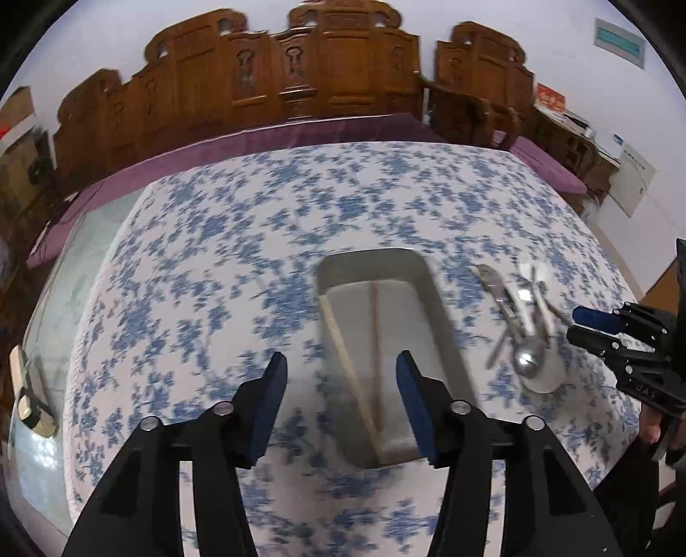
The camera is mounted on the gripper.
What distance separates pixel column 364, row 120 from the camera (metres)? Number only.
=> 0.972
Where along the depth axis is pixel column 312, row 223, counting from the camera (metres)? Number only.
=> 0.388
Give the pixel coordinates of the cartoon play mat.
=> not in frame
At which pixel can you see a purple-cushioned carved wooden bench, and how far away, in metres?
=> column 279, row 86, 0.889 m
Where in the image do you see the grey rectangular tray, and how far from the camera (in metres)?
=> column 433, row 300, 0.270 m
